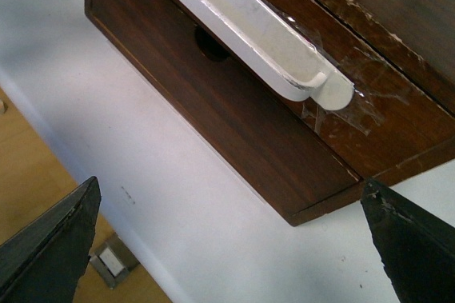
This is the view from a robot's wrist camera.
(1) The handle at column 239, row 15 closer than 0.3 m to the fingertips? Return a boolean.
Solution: true
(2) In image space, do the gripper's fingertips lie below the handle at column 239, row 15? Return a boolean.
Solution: true
